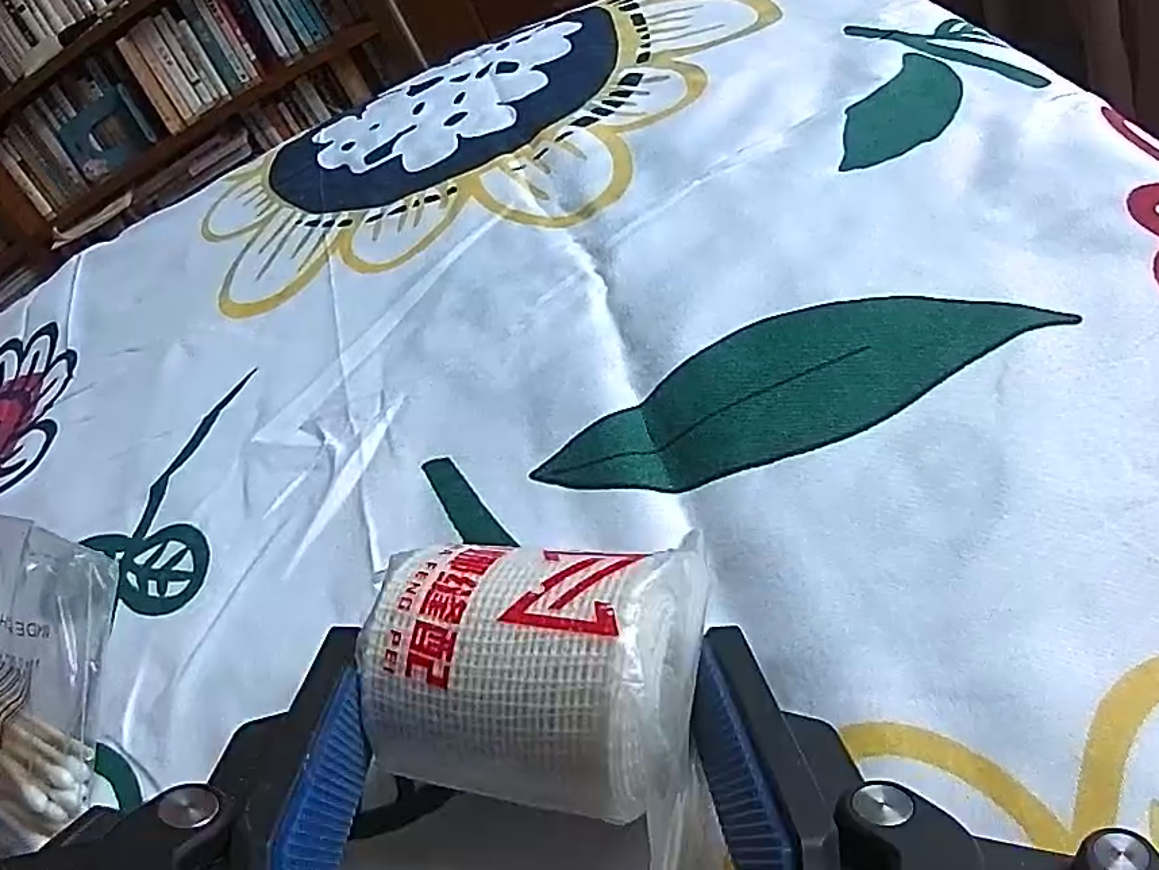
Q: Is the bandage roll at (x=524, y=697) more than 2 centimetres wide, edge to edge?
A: Yes
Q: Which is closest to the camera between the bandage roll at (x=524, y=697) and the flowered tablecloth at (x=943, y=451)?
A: The bandage roll
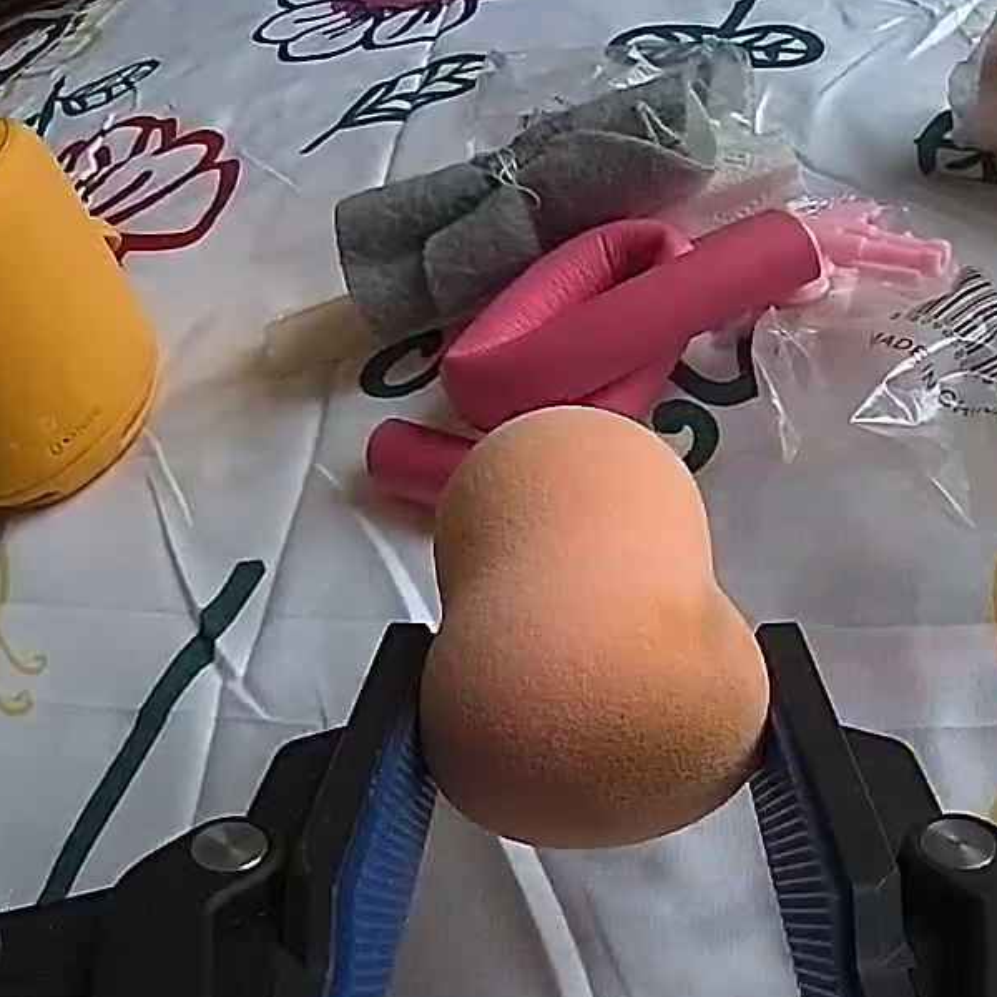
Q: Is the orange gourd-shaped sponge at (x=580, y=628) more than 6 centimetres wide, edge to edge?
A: No
